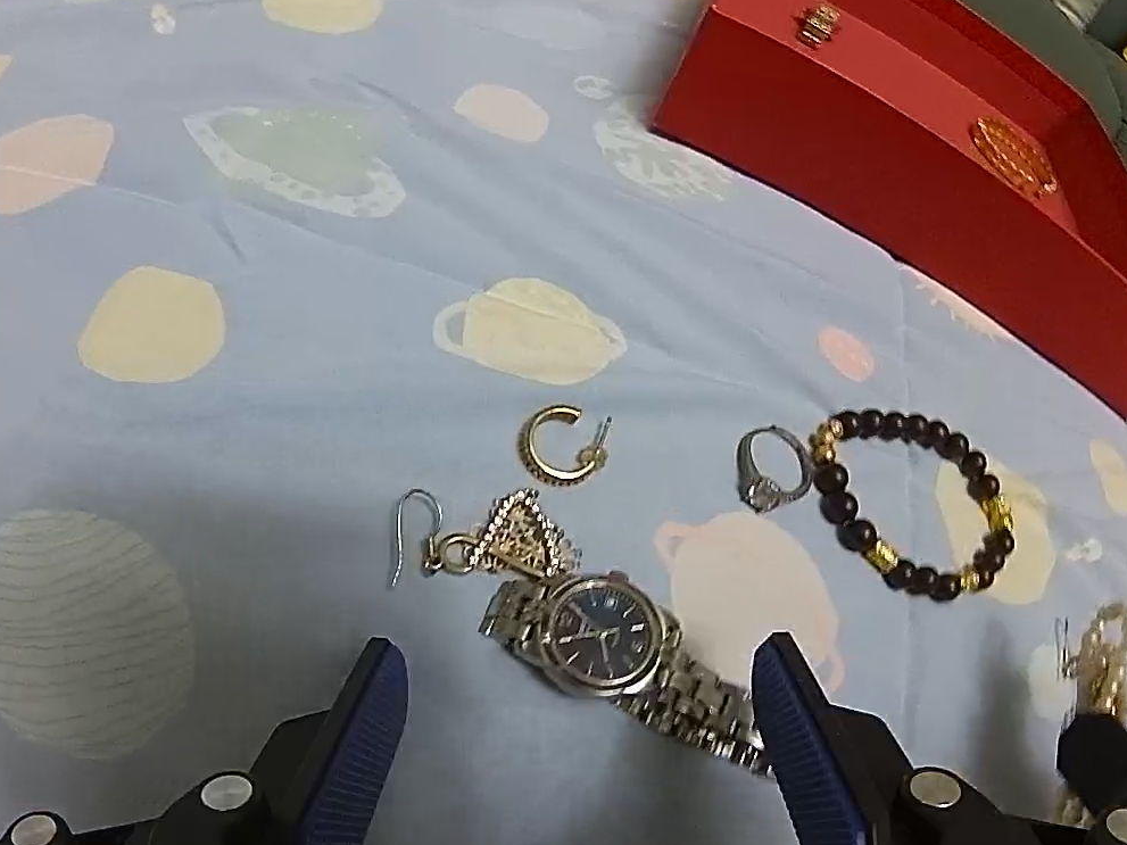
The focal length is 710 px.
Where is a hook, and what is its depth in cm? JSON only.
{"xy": [408, 496], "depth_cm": 13.3}
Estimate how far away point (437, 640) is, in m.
0.12
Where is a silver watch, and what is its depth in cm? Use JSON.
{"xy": [586, 629], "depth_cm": 13.1}
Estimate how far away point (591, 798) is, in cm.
11.9
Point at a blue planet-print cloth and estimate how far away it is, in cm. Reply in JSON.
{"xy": [86, 286], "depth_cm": 12.9}
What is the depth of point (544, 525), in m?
0.14
